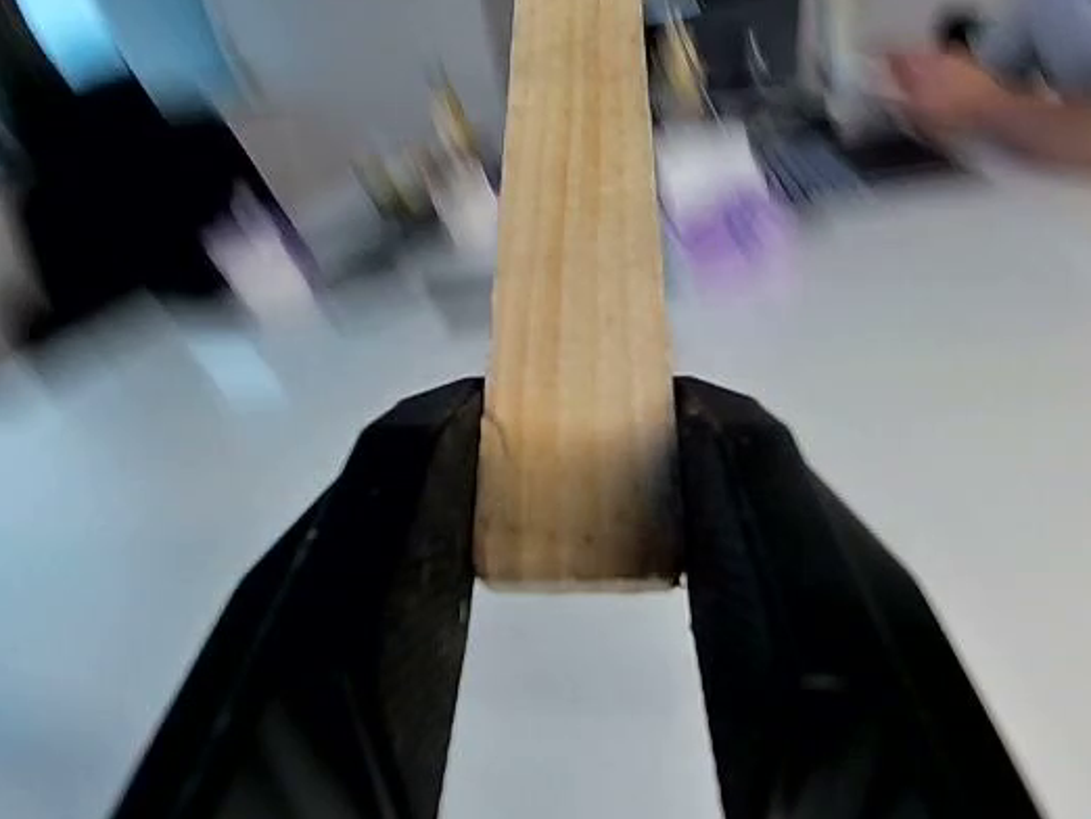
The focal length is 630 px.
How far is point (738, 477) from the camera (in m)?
0.067
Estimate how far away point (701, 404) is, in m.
0.082
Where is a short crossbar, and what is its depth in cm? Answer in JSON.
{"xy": [575, 197], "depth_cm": 11.4}
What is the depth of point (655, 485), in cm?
8.7
